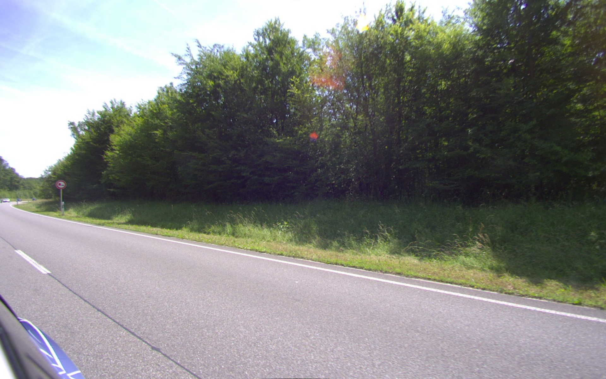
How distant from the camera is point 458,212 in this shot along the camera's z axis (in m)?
9.84

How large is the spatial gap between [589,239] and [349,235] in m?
5.87

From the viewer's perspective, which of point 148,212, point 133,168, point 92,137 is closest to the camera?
point 148,212

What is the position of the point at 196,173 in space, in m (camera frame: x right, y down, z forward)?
(-6.55, -0.95, 20.31)

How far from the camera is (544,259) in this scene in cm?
685

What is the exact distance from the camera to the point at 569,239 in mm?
6242

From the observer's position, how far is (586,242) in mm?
7211

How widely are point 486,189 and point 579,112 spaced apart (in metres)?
4.60

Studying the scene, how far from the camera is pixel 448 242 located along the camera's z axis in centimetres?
877

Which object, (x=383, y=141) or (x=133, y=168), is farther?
(x=133, y=168)

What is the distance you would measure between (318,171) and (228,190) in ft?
22.9

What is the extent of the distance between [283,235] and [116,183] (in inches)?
1066

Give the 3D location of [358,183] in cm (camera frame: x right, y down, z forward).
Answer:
(314, -27, 1655)

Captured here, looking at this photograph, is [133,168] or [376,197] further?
[133,168]

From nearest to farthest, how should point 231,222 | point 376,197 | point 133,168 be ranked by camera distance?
point 376,197, point 231,222, point 133,168

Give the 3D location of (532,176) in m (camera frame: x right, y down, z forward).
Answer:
(7.17, -0.36, 9.64)

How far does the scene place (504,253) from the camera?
298 inches

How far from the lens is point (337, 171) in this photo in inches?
610

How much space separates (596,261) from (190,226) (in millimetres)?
16060

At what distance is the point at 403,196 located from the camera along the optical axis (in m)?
13.5

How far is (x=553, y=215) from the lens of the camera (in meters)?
8.40

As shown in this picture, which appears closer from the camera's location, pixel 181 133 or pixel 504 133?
pixel 504 133

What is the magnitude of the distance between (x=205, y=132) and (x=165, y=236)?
11.2 m
